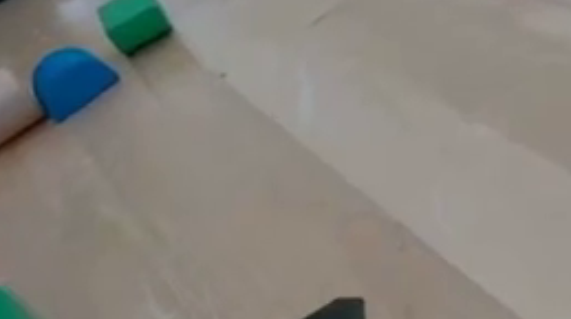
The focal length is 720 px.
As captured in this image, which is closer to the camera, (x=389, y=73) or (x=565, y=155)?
(x=565, y=155)

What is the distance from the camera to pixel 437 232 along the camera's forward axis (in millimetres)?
214

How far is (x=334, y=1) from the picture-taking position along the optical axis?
36.1 centimetres

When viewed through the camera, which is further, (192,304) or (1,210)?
(1,210)

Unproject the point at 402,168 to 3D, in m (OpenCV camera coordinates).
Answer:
(0.040, 0.003, 0.244)

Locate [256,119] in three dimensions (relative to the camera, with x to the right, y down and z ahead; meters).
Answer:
(-0.010, -0.016, 0.309)

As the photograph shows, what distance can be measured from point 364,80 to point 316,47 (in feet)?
0.152

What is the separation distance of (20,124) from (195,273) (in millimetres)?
178

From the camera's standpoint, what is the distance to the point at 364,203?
23.9 cm

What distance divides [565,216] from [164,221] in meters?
0.154

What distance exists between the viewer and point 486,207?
0.696 ft

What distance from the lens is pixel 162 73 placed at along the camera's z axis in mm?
383

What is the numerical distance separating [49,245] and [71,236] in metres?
0.010

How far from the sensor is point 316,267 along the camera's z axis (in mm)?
228

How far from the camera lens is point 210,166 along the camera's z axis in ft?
0.981

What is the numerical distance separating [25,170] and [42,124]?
1.56 inches

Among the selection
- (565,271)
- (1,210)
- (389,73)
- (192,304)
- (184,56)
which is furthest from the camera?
(184,56)

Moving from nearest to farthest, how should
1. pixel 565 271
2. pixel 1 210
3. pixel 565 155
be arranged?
1. pixel 565 271
2. pixel 565 155
3. pixel 1 210

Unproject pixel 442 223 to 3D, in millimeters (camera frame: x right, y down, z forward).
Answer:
(48, 20, 216)

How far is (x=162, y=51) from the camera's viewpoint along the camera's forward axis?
40.4 cm

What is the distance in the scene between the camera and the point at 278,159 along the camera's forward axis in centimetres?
28.2

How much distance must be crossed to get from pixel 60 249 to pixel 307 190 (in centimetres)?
10.6

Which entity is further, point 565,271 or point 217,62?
point 217,62
